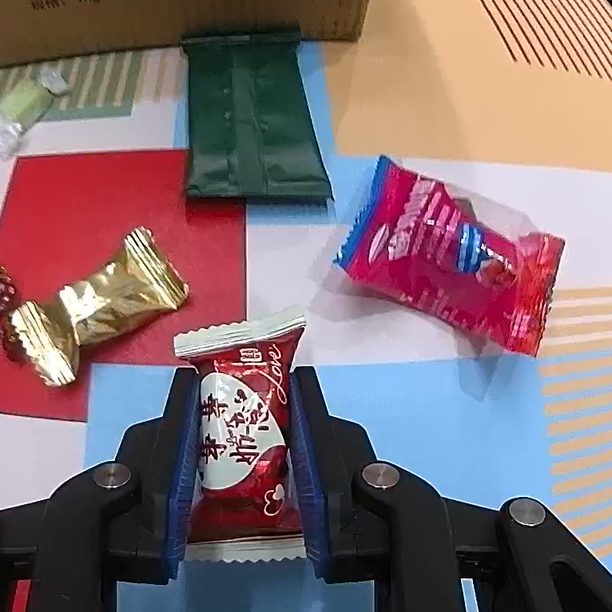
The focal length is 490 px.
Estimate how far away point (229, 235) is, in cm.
17.2
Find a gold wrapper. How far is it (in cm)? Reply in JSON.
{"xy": [108, 302], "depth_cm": 15.0}
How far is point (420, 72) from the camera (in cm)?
21.1
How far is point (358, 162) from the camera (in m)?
0.186
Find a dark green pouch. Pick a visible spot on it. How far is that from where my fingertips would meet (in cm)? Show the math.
Where the fingertips would meet: pixel (247, 384), depth: about 12.9 cm
Dark green pouch: pixel (253, 122), depth: about 18.4 cm
Forward = object depth - fingertip depth = 18.4 - 12.9 = 5.5 cm
Right of the fingertips: about 0.3 cm
Down from the fingertips: about -8.4 cm
Total distance = sqrt(forward^2 + right^2 + down^2) = sqrt(5.5^2 + 0.3^2 + (-8.4)^2) = 10.0 cm
